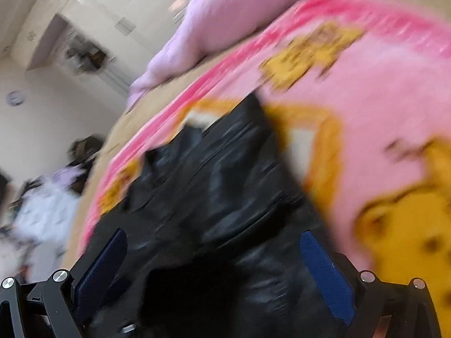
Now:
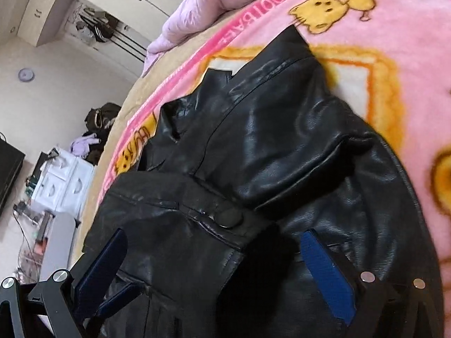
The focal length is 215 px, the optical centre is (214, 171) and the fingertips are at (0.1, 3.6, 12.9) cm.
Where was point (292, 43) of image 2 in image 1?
[252, 110]
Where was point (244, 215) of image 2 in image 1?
[208, 253]
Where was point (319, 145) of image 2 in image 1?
[263, 203]
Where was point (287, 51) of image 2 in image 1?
[248, 117]
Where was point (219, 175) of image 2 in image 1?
[189, 222]
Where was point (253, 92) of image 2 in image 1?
[220, 152]
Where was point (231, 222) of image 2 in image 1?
[198, 258]
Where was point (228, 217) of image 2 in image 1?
[196, 254]
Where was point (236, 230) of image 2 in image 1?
[203, 263]
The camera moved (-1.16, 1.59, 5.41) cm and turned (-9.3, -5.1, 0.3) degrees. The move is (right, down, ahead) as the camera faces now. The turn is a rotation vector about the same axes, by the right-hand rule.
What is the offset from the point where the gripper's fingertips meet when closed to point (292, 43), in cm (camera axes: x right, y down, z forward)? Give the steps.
In image 1: (252, 110)
Lens distortion: too large to triangulate
Estimated depth ≈ 18.9 cm
Right of the camera ≈ 8.3 cm
Down from the camera ≈ -13.6 cm
Offset = (right, down, depth) − fingertips = (8.3, -13.6, 18.9) − (0.1, 3.6, 12.9) = (8.2, -17.2, 6.0) cm
Would the fingertips close on that exact spot? no
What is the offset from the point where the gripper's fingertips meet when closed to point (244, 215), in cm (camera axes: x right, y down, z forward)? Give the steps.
In image 1: (208, 253)
Lens distortion: too large to triangulate
Estimated depth ≈ 14.0 cm
Right of the camera = (x − centre x) × depth ÷ focal length = (244 − 214) × 14.0 ÷ 215 = 2.0 cm
Down from the camera = (y − centre y) × depth ÷ focal length = (215 − 171) × 14.0 ÷ 215 = 2.9 cm
Offset = (right, down, depth) − fingertips = (2.0, 2.9, 14.0) − (0.1, 3.6, 12.9) = (1.9, -0.7, 1.1) cm
Would the fingertips close on that exact spot? maybe
